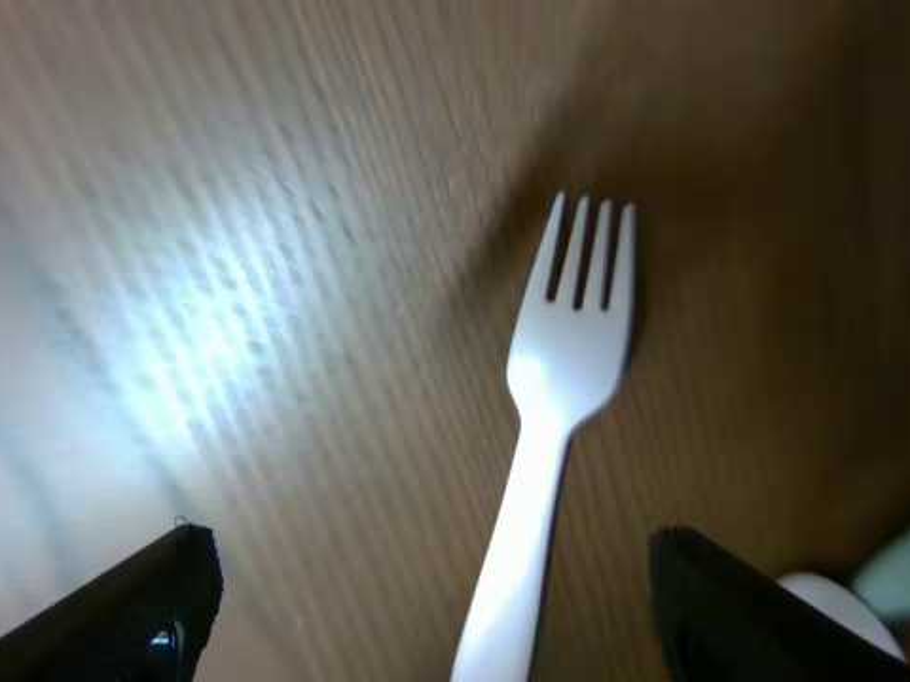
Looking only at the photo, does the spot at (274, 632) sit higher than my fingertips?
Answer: No.
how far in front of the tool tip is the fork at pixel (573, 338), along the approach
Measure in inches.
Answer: Around 2.4 in.
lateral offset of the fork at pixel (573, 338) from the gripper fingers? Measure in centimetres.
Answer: 3.6 cm to the right.
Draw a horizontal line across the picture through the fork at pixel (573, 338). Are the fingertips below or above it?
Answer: Below.
